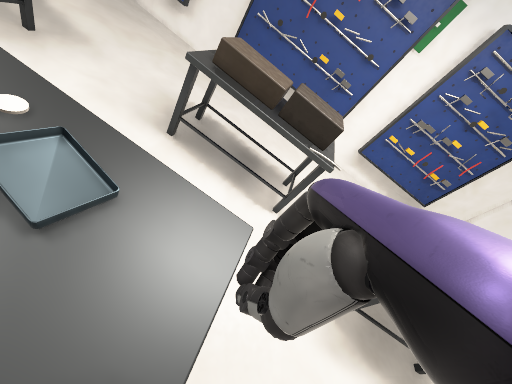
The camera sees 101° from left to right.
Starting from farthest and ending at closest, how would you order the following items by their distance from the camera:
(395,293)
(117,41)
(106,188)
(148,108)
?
(117,41), (148,108), (106,188), (395,293)

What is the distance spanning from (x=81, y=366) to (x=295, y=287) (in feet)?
1.343

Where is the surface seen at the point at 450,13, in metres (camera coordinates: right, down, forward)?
(2.149, -1.972, 2.331)

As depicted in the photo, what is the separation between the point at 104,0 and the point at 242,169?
2.924 meters

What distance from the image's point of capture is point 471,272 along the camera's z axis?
0.227 feet

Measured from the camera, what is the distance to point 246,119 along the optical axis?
2851mm

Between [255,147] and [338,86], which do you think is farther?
[338,86]

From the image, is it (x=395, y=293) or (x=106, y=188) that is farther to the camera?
(x=106, y=188)

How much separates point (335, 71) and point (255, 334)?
302.9 cm

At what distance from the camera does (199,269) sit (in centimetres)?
51.3

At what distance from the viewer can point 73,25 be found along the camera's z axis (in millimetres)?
2058

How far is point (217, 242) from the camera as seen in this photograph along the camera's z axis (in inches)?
23.02

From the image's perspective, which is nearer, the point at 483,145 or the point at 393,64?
the point at 393,64

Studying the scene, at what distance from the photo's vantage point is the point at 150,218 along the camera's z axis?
523 mm

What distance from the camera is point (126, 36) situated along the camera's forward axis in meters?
2.467

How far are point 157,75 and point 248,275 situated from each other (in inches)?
106.64

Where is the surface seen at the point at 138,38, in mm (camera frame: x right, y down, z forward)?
(-1443, -1885, 2591)

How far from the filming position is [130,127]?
167.4cm

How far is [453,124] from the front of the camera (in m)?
2.771

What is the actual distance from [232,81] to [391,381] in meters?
2.486

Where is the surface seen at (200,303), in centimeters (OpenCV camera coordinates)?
(-12.3, 24.8, 46.9)

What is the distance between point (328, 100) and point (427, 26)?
1.226 m

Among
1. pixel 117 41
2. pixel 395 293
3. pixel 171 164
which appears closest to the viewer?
pixel 395 293
